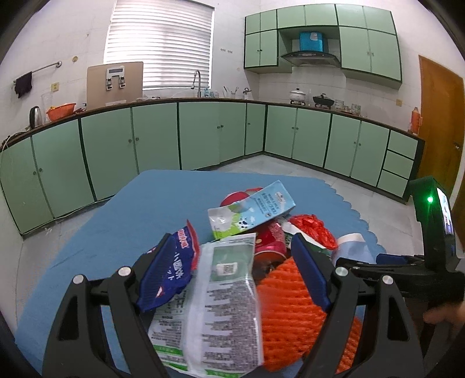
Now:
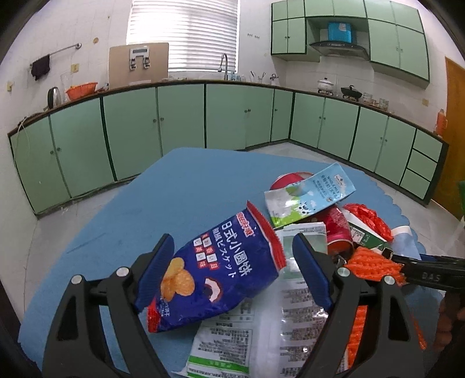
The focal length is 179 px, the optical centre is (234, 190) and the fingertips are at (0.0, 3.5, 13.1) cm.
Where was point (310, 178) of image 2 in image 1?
[251, 196]
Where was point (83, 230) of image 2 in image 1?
[64, 249]
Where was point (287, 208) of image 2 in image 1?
[228, 224]
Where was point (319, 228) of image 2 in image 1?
[248, 238]
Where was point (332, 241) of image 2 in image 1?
[259, 252]
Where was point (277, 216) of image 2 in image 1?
[218, 230]
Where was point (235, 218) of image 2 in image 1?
[177, 234]
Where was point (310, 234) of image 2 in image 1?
[240, 246]
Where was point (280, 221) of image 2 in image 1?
[220, 234]
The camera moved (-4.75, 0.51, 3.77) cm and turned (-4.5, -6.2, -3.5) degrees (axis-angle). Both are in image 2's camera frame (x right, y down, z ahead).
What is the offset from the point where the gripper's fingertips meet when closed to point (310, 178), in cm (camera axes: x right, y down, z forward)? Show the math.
Same point in image 1: (251, 196)
Lens distortion: too large to triangulate
Depth by eye ≈ 21.6 cm
Right of the camera ≈ 9.8 cm
Down from the camera ≈ -1.6 cm
Offset = (right, down, depth) - fingertips = (9.8, -1.6, 21.6) - (0.0, 3.5, 13.1) = (9.8, -5.1, 8.5) cm
If I closed now, would that point be between the fingertips? no
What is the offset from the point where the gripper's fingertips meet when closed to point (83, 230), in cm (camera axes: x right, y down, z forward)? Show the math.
Same point in image 1: (64, 249)
Lens distortion: too large to triangulate
Depth by eye ≈ 19.5 cm
Right of the camera ≈ -23.1 cm
Down from the camera ≈ 6.2 cm
Offset = (right, down, depth) - fingertips = (-23.1, 6.2, 19.5) - (0.0, 3.5, 13.1) = (-23.1, 2.7, 6.4) cm
If I closed now, would that point be between the fingertips? no
